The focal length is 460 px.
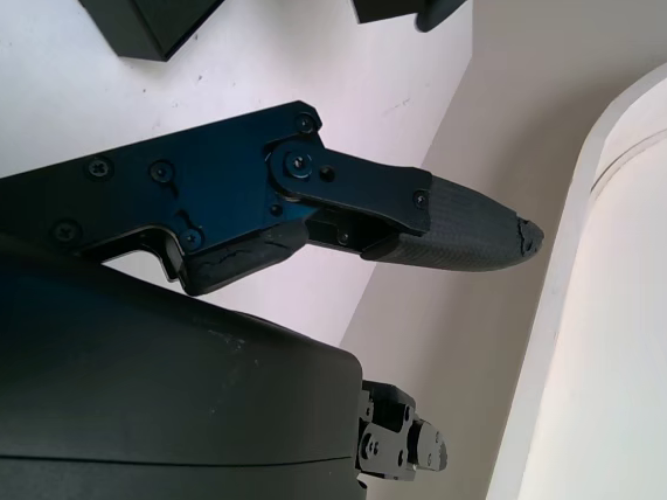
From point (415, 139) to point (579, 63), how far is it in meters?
0.647

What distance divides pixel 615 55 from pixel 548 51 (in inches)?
5.80

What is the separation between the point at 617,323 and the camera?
2.718 ft

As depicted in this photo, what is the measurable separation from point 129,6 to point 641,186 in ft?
3.411

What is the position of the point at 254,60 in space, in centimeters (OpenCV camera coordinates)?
(-6.1, -14.5, 34.6)

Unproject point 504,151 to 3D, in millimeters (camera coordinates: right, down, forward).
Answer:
(401, -232, 1077)

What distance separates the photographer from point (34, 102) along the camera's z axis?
21.7 cm

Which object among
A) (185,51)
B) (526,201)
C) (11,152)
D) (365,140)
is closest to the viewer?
(11,152)

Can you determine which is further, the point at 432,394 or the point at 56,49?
the point at 432,394

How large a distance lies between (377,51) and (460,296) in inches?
21.54

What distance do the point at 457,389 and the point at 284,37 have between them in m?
0.692

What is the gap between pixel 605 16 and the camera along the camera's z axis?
1.119 metres

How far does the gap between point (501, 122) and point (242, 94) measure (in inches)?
35.96

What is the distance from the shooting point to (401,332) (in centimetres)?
92.7

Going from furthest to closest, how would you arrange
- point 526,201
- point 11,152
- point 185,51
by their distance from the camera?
point 526,201 > point 185,51 > point 11,152

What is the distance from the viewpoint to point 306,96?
42.7cm

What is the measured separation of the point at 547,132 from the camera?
1.069 metres

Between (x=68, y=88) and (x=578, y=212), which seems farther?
(x=578, y=212)

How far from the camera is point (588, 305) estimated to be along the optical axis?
857 mm

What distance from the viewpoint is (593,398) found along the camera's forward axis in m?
0.778

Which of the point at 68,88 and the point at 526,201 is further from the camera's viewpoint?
the point at 526,201

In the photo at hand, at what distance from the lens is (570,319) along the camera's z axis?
0.852 metres

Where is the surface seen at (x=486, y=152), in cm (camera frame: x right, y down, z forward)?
(36.0, -23.0, 107.9)
